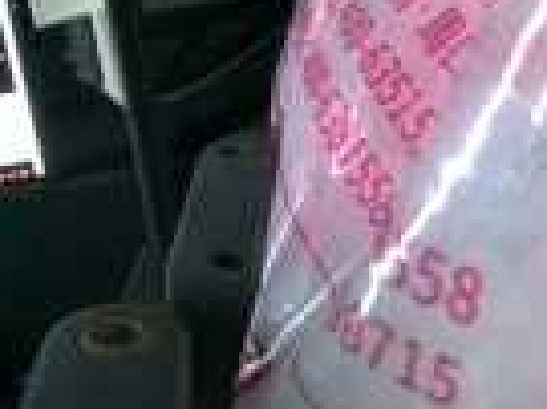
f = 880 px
Question: In three-dimensional space, how far apart are the spot at pixel (2, 159) and the spot at pixel (46, 273)? No need to be exact. Say it as you would aloud.
Answer: thirty-eight centimetres

Question: Is the separation between the spot at pixel (119, 95) and the camera under 80 centimetres? Answer yes or no.
Answer: no

Question: Give me the range from the camera to the spot at pixel (46, 285). No need to be exact. Say it as you would aloud.
Answer: two hundred twelve centimetres

Question: Assess if the spot at pixel (155, 103) is at a larger distance from the camera than the spot at pixel (164, 30). Answer yes or no.
Answer: no

Question: From the viewpoint of this shot, is the spot at pixel (46, 273) under 300 centimetres away? Answer yes or no.
Answer: yes

